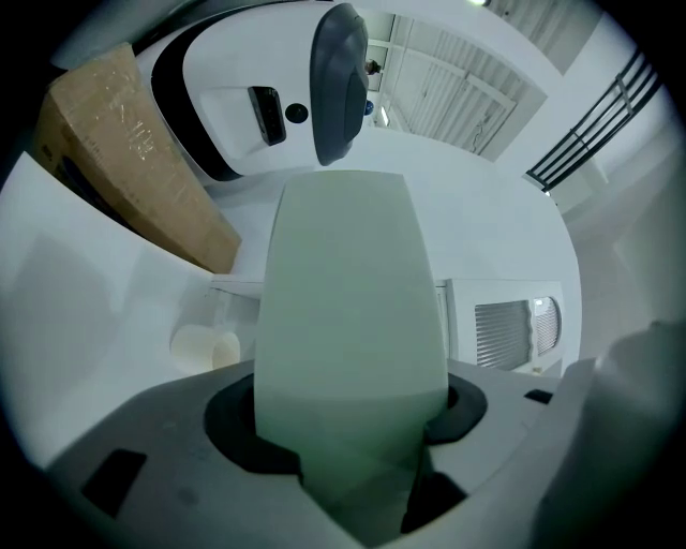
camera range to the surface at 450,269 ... 57.3 centimeters.
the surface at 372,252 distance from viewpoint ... 9.1 centimeters.
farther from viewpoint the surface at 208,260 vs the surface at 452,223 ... The surface at 452,223.
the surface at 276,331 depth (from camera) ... 7.3 centimeters.
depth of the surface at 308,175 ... 11.2 centimeters.
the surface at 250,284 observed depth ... 28.5 centimeters.
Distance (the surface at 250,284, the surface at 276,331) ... 25.9 centimeters.
